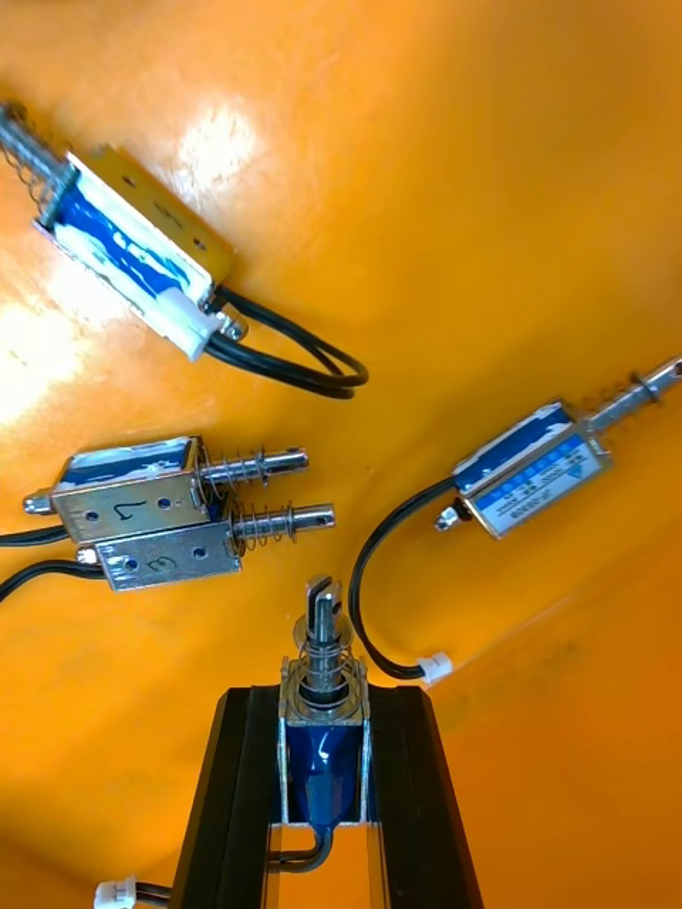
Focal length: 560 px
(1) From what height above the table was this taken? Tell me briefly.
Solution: It's 11.5 centimeters up.
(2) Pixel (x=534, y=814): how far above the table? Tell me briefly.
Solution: It's 4.0 centimeters up.
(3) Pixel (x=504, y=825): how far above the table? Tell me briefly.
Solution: Its height is 4.0 centimeters.
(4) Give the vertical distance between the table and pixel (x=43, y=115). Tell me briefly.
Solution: Its height is 0.0 centimeters.
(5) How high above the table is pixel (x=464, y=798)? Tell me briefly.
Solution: It's 3.0 centimeters up.
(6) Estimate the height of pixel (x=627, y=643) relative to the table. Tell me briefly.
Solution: It's 1.8 centimeters up.
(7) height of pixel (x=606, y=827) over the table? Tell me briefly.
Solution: Its height is 4.9 centimeters.
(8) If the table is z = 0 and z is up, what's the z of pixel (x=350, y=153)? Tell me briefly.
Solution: Its height is 0.0 centimeters.
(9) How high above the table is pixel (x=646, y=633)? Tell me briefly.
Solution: It's 1.8 centimeters up.
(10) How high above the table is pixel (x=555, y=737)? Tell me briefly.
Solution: It's 2.9 centimeters up.
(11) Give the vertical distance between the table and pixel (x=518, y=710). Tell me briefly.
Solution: Its height is 1.8 centimeters.
